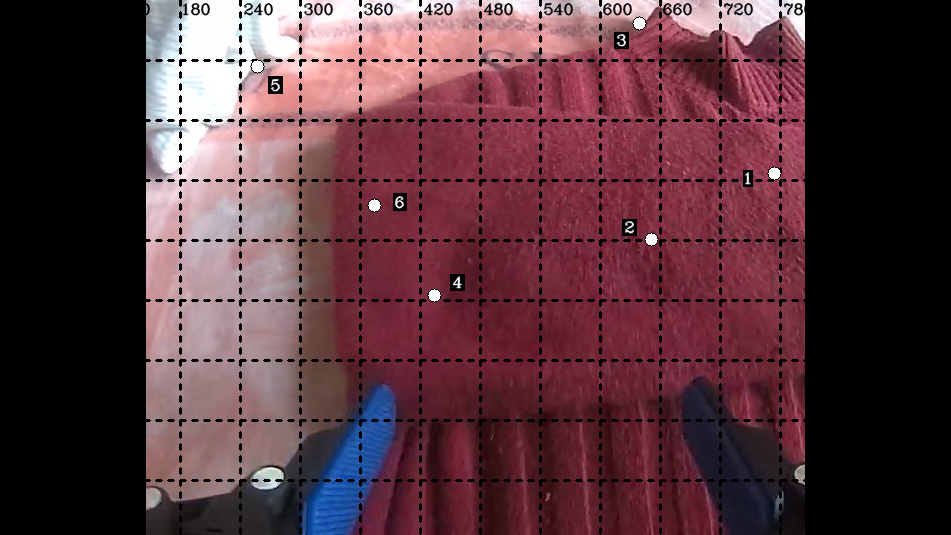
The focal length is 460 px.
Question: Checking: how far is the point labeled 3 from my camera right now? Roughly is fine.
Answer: 30 cm

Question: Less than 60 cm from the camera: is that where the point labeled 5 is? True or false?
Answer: true

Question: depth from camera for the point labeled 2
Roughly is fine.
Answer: 19 cm

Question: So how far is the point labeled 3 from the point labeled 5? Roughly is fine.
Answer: 30 cm

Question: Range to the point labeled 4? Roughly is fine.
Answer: 20 cm

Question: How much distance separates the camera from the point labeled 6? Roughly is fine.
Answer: 21 cm

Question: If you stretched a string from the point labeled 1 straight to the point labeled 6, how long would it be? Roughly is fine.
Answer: 20 cm

